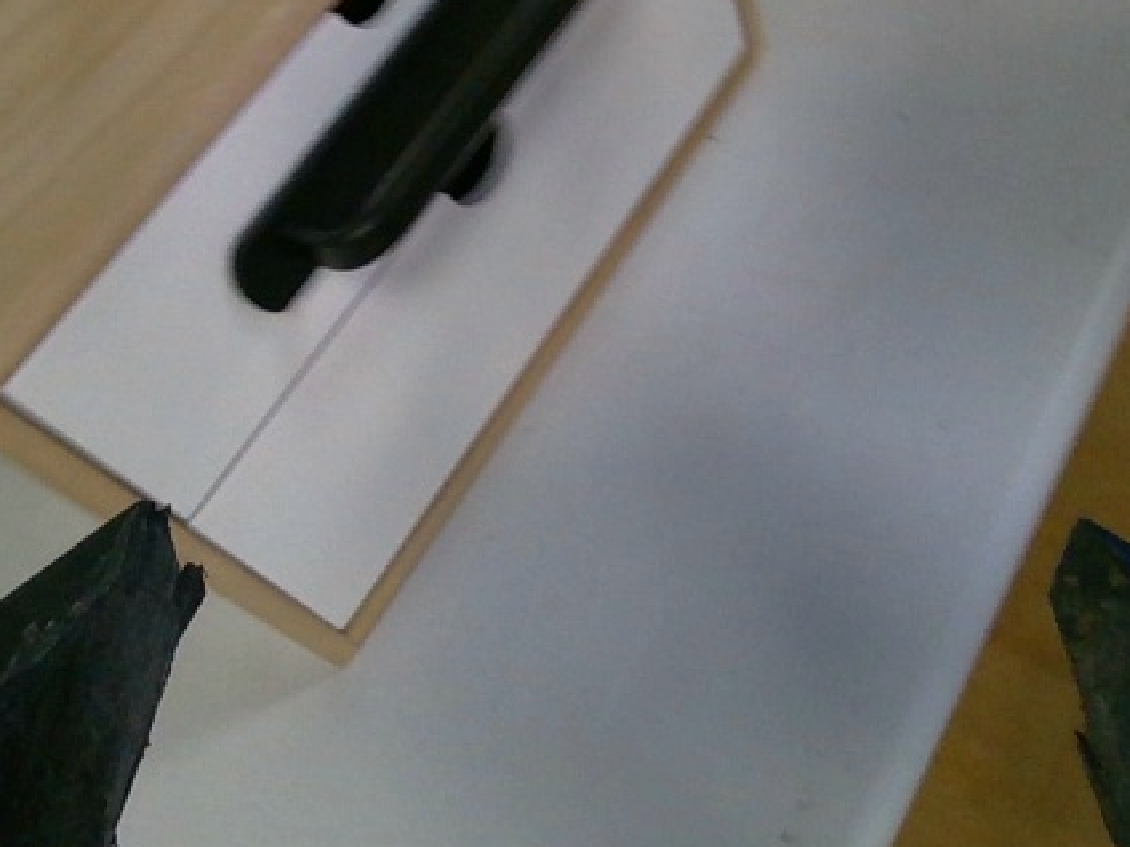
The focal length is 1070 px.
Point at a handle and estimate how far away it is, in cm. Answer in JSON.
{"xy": [406, 142], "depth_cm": 31.3}
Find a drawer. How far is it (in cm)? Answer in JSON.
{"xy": [329, 488], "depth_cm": 37.1}
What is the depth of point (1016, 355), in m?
0.38
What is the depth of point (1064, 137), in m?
0.43
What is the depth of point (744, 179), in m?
0.48
